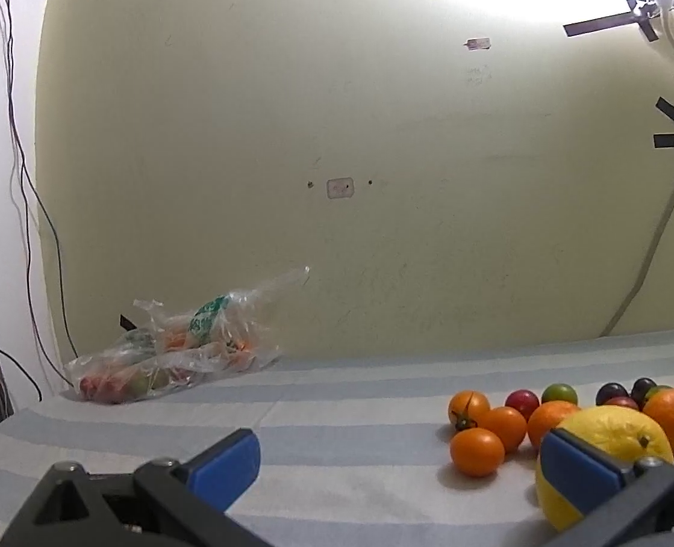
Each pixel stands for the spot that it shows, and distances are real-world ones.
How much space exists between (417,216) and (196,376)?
33.8 cm

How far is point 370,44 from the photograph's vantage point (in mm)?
545

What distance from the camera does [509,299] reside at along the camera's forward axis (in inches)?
21.12

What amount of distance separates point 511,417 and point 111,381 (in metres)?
0.46

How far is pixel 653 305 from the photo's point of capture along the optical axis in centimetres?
48.6

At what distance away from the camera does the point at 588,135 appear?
1.601 feet

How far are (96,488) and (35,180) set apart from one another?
864 millimetres

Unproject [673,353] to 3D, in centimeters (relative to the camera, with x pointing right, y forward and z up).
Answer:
(35.2, 37.0, -7.6)

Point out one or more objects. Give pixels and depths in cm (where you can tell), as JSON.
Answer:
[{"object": "striped cloth", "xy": [334, 428], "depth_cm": 34.2}, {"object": "dimpled yellow citrus", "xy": [612, 446]}]

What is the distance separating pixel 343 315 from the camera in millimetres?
590

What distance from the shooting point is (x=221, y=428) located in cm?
37.1

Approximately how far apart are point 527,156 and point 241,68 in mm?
411

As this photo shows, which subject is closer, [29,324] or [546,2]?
[546,2]

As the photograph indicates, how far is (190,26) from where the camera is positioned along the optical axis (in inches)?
23.92

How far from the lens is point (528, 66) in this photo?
498 mm

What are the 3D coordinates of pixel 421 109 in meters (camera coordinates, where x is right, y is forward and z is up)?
(0.100, 0.539, 0.211)

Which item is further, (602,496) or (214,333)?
(214,333)

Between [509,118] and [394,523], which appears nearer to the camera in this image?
[394,523]
